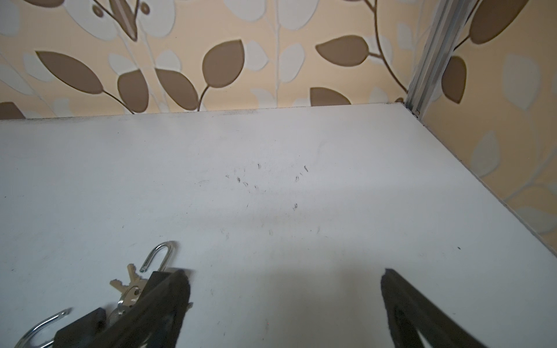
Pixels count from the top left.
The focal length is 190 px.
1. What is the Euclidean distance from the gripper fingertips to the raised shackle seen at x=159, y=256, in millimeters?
170 millimeters
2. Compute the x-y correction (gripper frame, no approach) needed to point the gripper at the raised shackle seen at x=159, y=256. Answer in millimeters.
left: 128 millimeters; down: 78 millimeters
